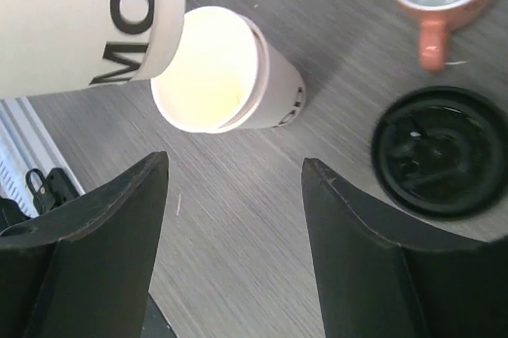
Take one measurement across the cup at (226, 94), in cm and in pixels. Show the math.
Actual span ≈ 7.7 cm
Opposite edges: (206, 133), (260, 31)
Apparent span = sqrt((260 - 206)^2 + (133 - 31)^2) = 115 px
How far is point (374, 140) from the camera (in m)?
0.265
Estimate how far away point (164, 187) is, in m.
0.146
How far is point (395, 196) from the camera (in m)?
0.252
